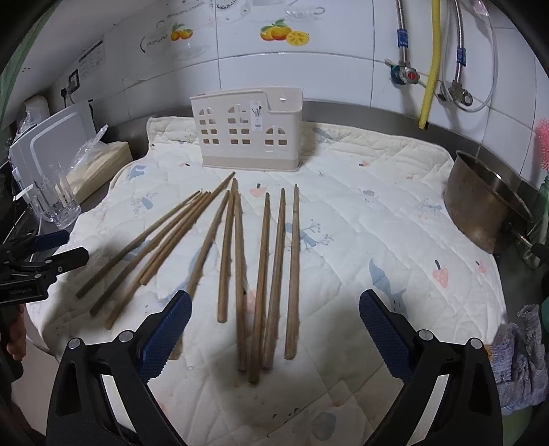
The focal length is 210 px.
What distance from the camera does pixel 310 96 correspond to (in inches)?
14.62

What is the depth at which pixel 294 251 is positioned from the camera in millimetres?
219

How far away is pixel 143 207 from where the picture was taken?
0.296m

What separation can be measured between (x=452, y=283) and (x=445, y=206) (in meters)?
0.168

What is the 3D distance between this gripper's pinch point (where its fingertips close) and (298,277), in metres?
0.070

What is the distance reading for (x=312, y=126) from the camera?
385 mm

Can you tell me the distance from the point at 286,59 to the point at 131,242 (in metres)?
0.434

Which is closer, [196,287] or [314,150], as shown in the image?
[196,287]

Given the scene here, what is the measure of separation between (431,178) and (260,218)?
36.6cm

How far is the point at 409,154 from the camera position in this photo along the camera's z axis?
35.4cm

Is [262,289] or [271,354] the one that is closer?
[271,354]

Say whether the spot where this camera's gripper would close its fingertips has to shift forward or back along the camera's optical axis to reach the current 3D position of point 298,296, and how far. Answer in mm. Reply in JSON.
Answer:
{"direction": "forward", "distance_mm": 51}

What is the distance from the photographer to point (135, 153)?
1.696 feet

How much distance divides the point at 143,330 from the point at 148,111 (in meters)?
0.618

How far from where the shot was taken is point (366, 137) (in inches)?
14.56

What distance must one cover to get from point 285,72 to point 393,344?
470 mm

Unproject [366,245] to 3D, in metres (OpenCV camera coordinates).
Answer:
(0.104, 0.014, 0.221)

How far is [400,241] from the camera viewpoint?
224 mm

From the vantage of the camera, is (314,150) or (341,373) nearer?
(341,373)

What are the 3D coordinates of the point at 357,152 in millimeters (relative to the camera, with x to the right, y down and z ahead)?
(170, -165, 385)

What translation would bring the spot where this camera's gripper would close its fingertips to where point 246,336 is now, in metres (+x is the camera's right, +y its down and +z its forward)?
(-0.023, 0.046, 0.024)

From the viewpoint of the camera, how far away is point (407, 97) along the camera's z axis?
31.0cm

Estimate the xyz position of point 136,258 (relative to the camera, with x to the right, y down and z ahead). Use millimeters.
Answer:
(-164, 30, 213)

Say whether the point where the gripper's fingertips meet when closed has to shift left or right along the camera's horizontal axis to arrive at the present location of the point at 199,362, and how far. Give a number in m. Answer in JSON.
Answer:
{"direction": "left", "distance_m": 0.059}

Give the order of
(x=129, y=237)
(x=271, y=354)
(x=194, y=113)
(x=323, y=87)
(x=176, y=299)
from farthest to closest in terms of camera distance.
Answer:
(x=323, y=87), (x=194, y=113), (x=129, y=237), (x=271, y=354), (x=176, y=299)

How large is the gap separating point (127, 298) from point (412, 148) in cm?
53.9

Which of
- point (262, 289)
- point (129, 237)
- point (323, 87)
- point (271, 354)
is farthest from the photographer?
point (323, 87)
